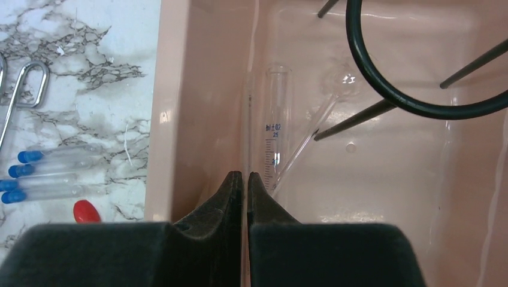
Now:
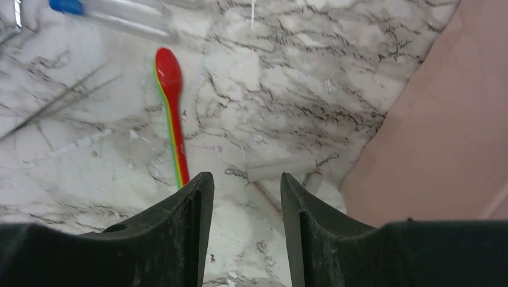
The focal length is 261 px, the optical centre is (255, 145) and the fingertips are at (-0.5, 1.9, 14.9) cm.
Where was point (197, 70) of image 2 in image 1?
[107, 207]
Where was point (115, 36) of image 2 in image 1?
[50, 203]
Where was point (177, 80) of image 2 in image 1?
[93, 220]
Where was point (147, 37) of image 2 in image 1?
[69, 197]
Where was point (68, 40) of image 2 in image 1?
[24, 217]
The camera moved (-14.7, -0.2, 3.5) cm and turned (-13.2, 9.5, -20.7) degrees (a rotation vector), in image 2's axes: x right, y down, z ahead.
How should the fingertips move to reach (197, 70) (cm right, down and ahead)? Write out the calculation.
Same point in image 1: (107, 207)
Lens distortion: small
Corrected for the turn = (107, 207) rotated by (13.2, -9.5, 20.7) degrees = (42, 80)
Disparity in x = 42 - 197 = -155 px
Pixels from centre = 42 - 255 = -213 px
Depth = (focal length * move right - pixels from centre * move ahead) / disparity = (261 * (-14.7) - (-213) * 3.5) / (-155) = (-3836.7 - (-745.5)) / (-155) = -3091.2 / (-155) = 19.9 cm
Right of the camera = (x - centre x) * depth / focal length = (197 - 255) * 19.9 / 261 = -4.4 cm
Down from the camera = (y - centre y) * depth / focal length = (70 - 145) * 19.9 / 261 = -5.7 cm
From the fingertips = (right, down, depth) - fingertips = (-4.4, -5.7, 19.9) - (-0.5, 1.9, 14.9) = (-3.9, -7.6, 5.0) cm
Between the fingers? no
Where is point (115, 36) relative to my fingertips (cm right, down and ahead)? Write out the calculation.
Same point in image 1: (50, 203)
Lens distortion: small
Corrected for the turn = (50, 203) rotated by (13.2, -9.5, 20.7) degrees = (-31, 50)
Disparity in x = -31 - 115 = -146 px
Pixels from centre = -31 - 255 = -286 px
Depth = (focal length * move right - pixels from centre * move ahead) / disparity = (261 * (-14.7) - (-286) * 3.5) / (-146) = (-3836.7 - (-1001)) / (-146) = -2835.7 / (-146) = 19.4 cm
Right of the camera ~ -10.5 cm
Down from the camera ~ -8.3 cm
From the fingertips = (right, down, depth) - fingertips = (-10.5, -8.3, 19.4) - (-0.5, 1.9, 14.9) = (-10.0, -10.2, 4.5) cm
Between the fingers? no
